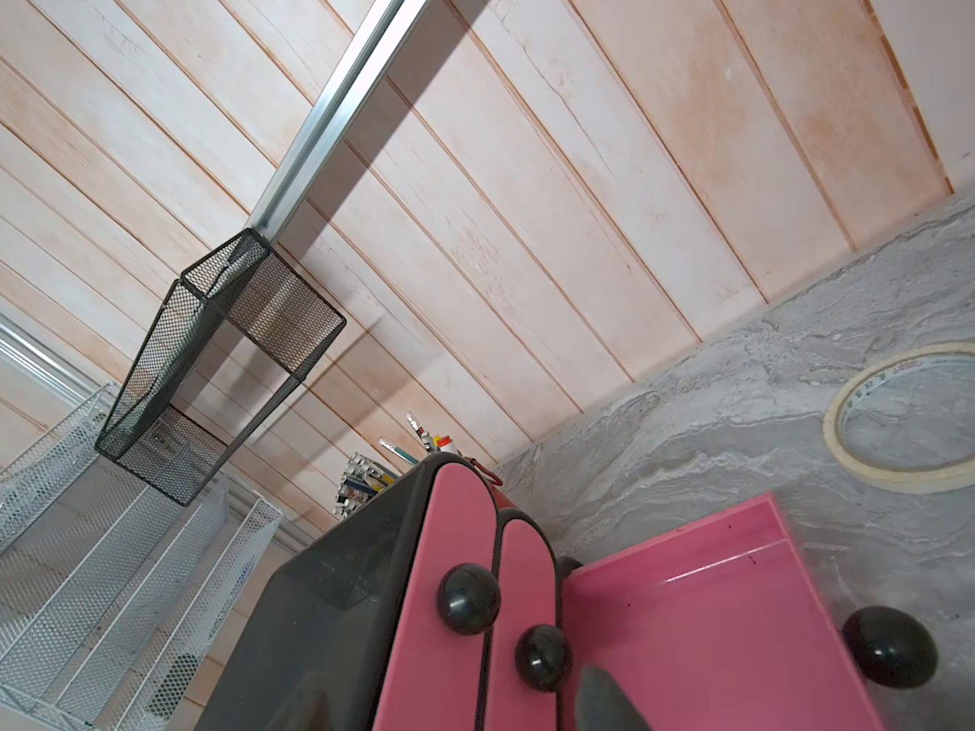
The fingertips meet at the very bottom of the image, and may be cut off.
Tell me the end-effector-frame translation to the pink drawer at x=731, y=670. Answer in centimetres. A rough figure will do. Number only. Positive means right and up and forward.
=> 15, -14, 12
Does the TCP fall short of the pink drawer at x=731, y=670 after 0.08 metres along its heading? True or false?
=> True.
